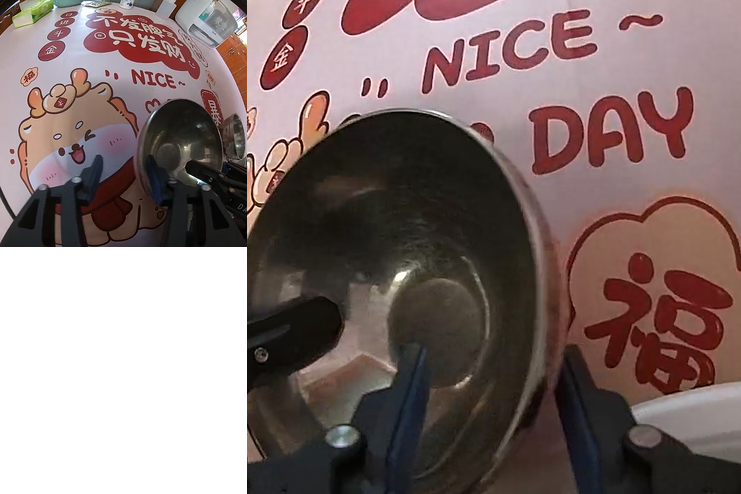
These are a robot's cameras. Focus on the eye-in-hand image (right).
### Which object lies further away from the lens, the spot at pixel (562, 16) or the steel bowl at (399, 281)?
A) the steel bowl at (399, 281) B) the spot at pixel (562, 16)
B)

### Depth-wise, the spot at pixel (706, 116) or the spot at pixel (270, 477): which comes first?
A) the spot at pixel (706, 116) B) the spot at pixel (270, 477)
B)

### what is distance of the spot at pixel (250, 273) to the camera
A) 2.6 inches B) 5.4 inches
B)

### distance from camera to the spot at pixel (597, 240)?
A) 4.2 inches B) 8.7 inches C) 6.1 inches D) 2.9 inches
C)

